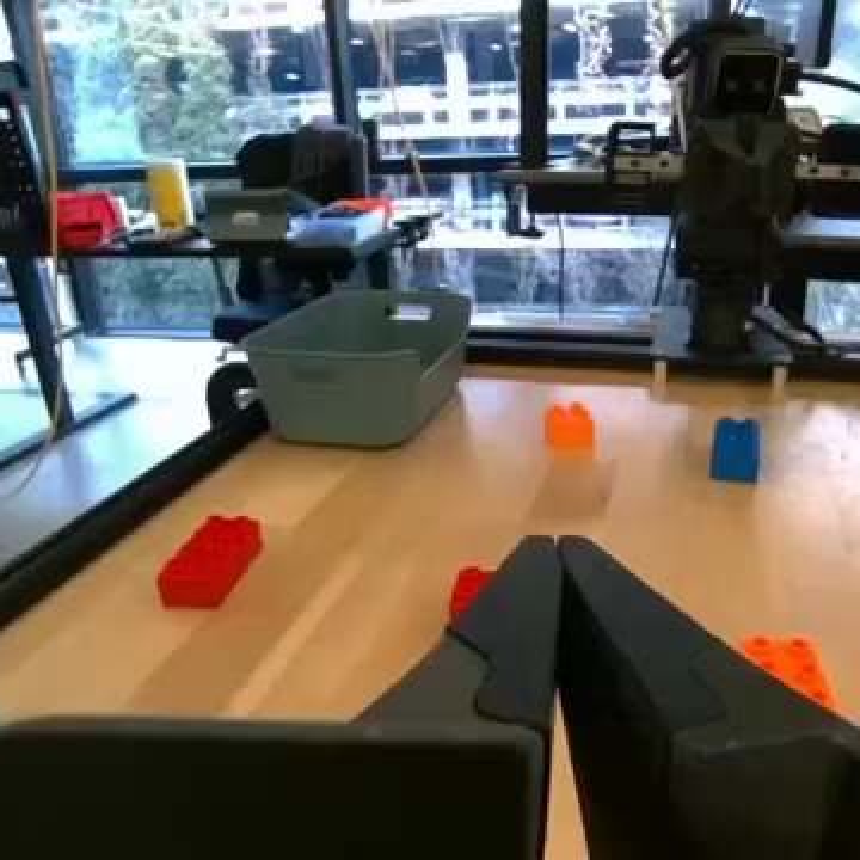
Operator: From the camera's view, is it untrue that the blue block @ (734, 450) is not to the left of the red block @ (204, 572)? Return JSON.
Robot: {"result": "no"}
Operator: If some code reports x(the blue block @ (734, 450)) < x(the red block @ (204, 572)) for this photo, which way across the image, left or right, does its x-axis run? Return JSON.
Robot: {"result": "left"}
